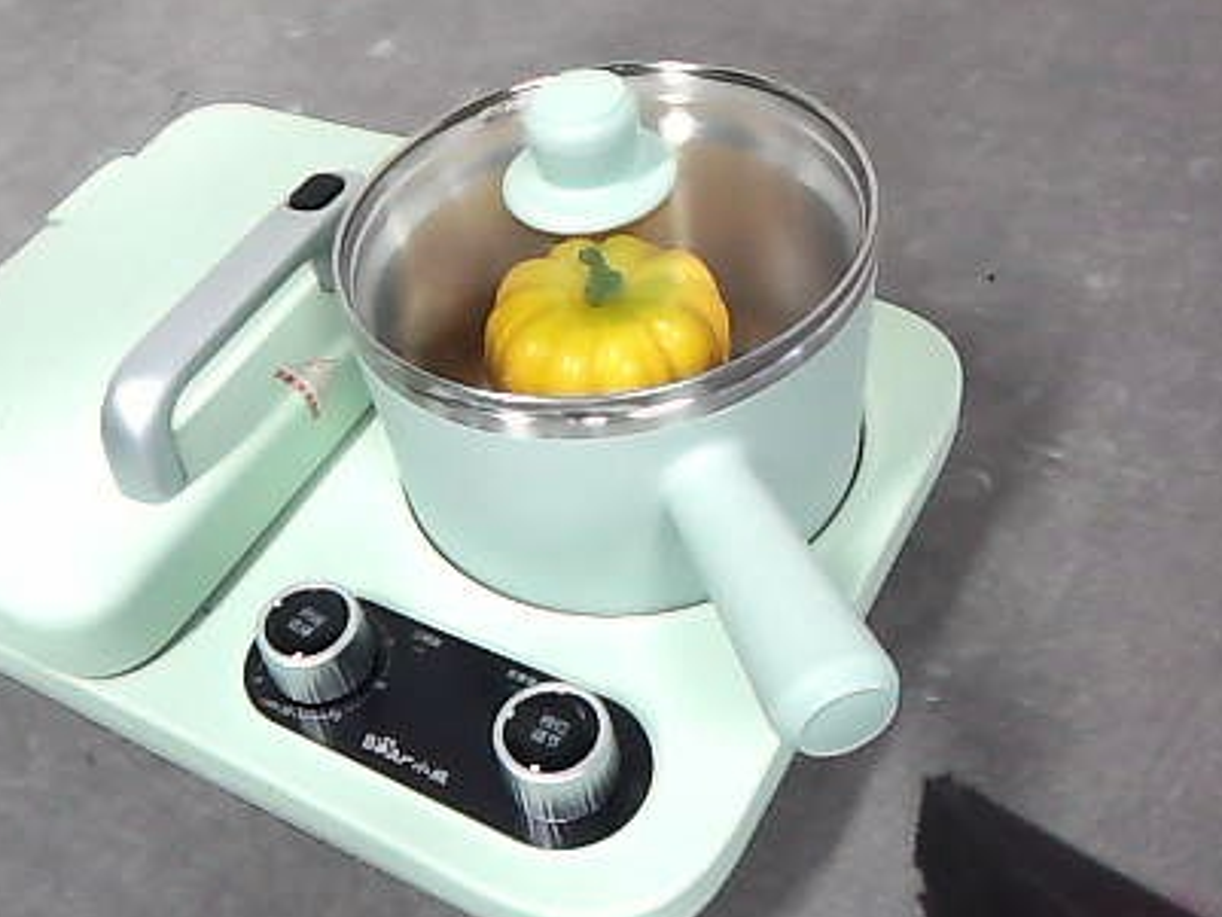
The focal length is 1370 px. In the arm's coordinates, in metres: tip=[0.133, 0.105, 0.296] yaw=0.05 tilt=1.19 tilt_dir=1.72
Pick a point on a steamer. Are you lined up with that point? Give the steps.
Steamer: pixel (614, 488)
Where the gripper would land if lowered straight down: below the image
Offset right in the image ≈ 0.010 m
Offset up in the image ≈ 0.203 m
Image right, in the arm's axes = (cos(yaw), sin(yaw)) = (cos(0.05), sin(0.05)) = (0.999, 0.050)
Image up, in the arm's axes = (-sin(yaw), cos(yaw)) = (-0.050, 0.999)
Move = offset right · image right + offset up · image up = 0.010 · (0.999, 0.050) + 0.203 · (-0.050, 0.999) = (0.000, 0.203) m
Target = tip + move = (0.133, 0.105) + (0.000, 0.203) = (0.133, 0.308) m
Length of the move = √(0.000² + 0.203²) = 0.203 m
Lined up (within 0.02 m)? 0.203 ≥ 0.02, so no
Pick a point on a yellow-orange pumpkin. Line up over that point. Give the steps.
Yellow-orange pumpkin: pixel (607, 318)
Where the gripper would land if lowered straight down: below the image
Offset right in the image ≈ 0.015 m
Offset up in the image ≈ 0.282 m
Image right, in the arm's axes = (cos(yaw), sin(yaw)) = (cos(0.05), sin(0.05)) = (0.999, 0.050)
Image up, in the arm's axes = (-sin(yaw), cos(yaw)) = (-0.050, 0.999)
Move = offset right · image right + offset up · image up = 0.015 · (0.999, 0.050) + 0.282 · (-0.050, 0.999) = (0.001, 0.282) m
Target = tip + move = (0.133, 0.105) + (0.001, 0.282) = (0.134, 0.387) m
Length of the move = √(0.001² + 0.282²) = 0.282 m
Lined up before the move (within 0.02 m)? 0.282 ≥ 0.02, so no
